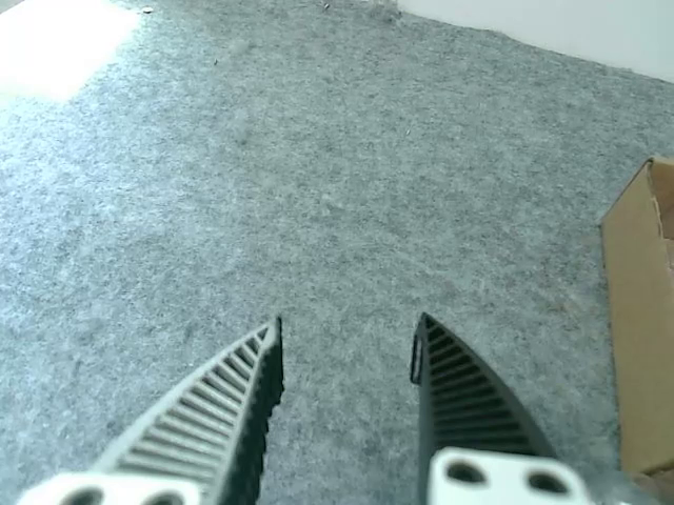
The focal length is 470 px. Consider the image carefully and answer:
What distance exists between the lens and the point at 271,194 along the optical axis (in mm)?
291

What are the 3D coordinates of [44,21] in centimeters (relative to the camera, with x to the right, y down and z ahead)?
(-23.3, -18.9, 38.0)

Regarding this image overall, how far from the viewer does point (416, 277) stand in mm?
264

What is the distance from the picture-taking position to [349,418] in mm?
221

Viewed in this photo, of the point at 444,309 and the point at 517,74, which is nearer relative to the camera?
the point at 444,309

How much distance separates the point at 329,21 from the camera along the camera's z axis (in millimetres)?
406

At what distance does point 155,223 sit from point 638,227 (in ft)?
0.871

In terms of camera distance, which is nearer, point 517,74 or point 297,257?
point 297,257

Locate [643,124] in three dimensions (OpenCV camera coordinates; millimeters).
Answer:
(230, -99, 354)

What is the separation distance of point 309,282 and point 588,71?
302mm

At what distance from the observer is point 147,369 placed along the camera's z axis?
0.224 meters

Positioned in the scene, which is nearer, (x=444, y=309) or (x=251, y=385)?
(x=251, y=385)

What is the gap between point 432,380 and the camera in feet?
0.349

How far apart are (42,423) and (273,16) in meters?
0.347

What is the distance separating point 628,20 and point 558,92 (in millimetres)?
85

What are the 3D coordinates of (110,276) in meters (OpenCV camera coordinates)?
(-0.119, 0.010, 0.252)

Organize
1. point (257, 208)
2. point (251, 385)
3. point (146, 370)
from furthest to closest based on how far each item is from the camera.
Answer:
point (257, 208) → point (146, 370) → point (251, 385)

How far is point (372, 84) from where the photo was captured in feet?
1.182

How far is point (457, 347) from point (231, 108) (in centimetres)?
27.2

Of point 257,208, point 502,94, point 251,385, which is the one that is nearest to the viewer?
point 251,385

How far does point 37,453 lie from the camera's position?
203 mm

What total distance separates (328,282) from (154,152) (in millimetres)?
147

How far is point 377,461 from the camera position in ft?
0.693
